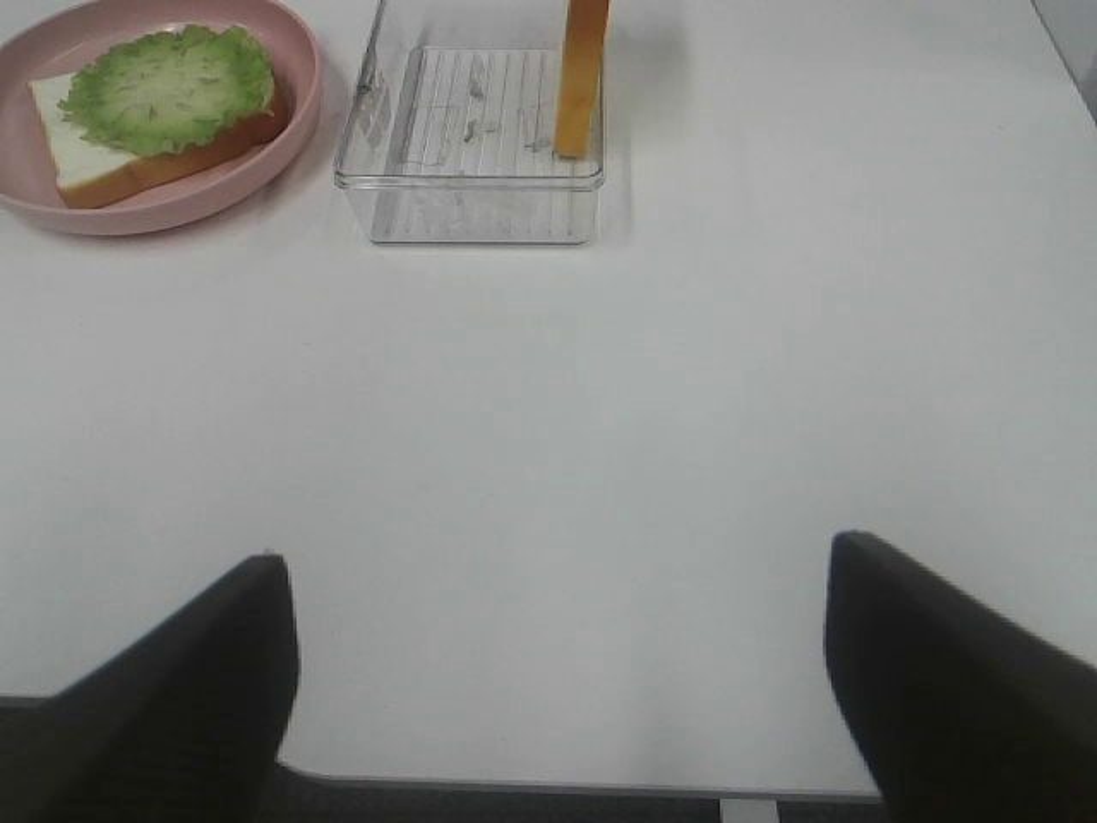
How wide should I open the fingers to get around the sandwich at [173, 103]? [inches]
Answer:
4.9 inches.
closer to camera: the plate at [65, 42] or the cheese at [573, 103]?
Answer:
The cheese.
